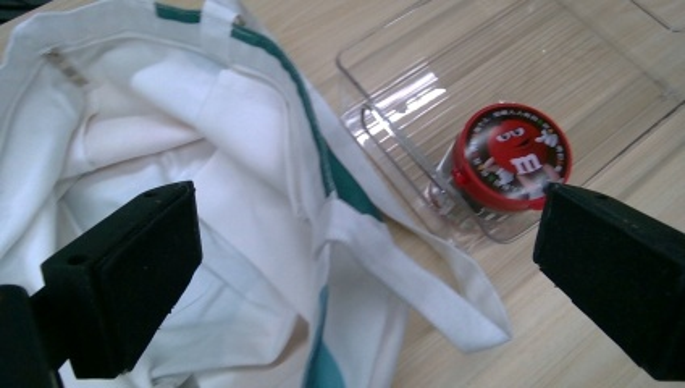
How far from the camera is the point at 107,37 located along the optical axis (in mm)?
249

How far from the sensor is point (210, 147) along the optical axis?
0.286 m

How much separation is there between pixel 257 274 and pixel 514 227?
0.644ft

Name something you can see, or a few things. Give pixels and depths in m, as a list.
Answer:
- tin (511,156): 0.197 m

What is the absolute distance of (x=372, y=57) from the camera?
1.046ft

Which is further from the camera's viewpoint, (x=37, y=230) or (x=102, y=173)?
(x=102, y=173)

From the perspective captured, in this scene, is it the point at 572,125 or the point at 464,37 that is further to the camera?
the point at 464,37

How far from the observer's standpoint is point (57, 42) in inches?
9.18

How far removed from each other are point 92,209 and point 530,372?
0.341 m

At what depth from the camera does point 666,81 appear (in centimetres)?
31.0

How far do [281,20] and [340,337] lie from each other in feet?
0.959

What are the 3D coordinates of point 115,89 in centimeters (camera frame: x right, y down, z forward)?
(-18.6, -8.6, 28.5)

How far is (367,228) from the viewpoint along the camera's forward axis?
0.560ft

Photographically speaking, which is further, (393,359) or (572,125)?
(572,125)

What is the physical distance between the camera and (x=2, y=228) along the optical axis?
0.705ft

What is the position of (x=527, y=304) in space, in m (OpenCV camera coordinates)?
(0.132, 0.079, 0.250)

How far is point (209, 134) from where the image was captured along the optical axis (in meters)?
0.250

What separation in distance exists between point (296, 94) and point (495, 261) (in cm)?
18.5
